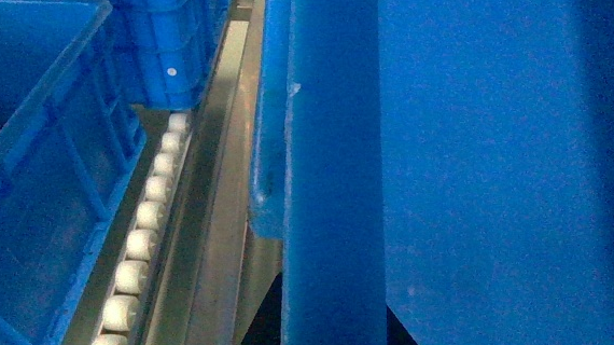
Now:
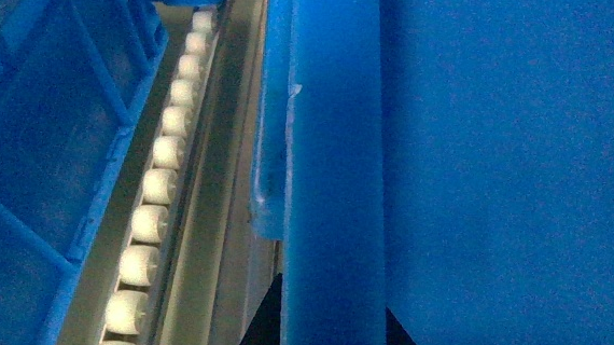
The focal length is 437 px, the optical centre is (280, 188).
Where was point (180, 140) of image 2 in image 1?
[152, 233]
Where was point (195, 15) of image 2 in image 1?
[171, 117]
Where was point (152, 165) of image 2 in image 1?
[125, 257]
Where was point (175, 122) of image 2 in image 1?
[148, 215]
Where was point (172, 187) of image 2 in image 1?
[143, 277]
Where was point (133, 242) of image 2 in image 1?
[103, 331]
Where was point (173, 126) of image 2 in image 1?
[147, 219]
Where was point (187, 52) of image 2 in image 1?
[163, 150]
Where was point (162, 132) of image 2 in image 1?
[135, 225]
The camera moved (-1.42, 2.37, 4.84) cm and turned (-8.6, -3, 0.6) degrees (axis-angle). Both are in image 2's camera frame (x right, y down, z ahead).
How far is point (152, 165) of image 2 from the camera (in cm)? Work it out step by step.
In image 1: (125, 257)
Lens distortion: small
Without the rotation = (125, 257) rotated by (8.6, 3, -0.6) degrees = (152, 192)
Shift in y = 192 - 165 = 27 px
Pixels from centre = 192 - 188 = 4 px
Depth = (focal length · move down - pixels from centre · move ahead) / shift = (437 · 2.37 - 4 · 4.84) / 27 = (1035.69 - 19.36) / 27 = 1016.33 / 27 = 37.6 cm
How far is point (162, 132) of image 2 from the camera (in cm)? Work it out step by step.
In image 1: (135, 225)
Lens distortion: small
Without the rotation = (135, 225) rotated by (8.6, 3, -0.6) degrees = (160, 161)
Shift in y = 161 - 132 = 29 px
Pixels from centre = 161 - 188 = -27 px
Depth = (focal length · move down - pixels from centre · move ahead) / shift = (437 · 2.37 - (-27) · 4.84) / 29 = (1035.69 - (-130.68)) / 29 = 1166.37 / 29 = 40.2 cm
